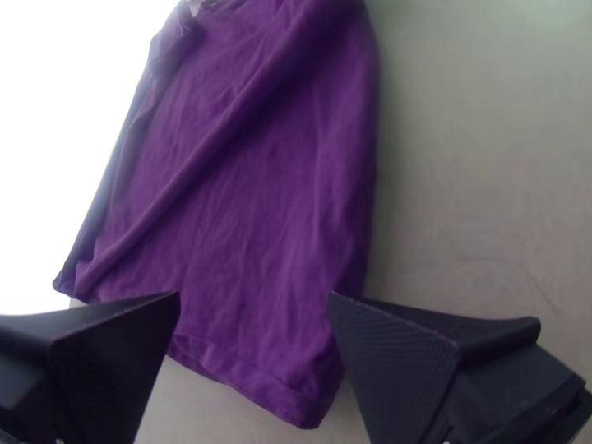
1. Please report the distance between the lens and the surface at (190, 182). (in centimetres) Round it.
roughly 23 centimetres
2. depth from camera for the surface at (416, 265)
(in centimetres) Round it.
roughly 13 centimetres
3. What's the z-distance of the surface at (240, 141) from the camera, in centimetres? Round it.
roughly 21 centimetres
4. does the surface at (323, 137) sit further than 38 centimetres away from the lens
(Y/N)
N
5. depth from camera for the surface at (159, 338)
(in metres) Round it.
roughly 0.08 metres
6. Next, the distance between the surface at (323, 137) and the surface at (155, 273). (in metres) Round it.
roughly 0.18 metres
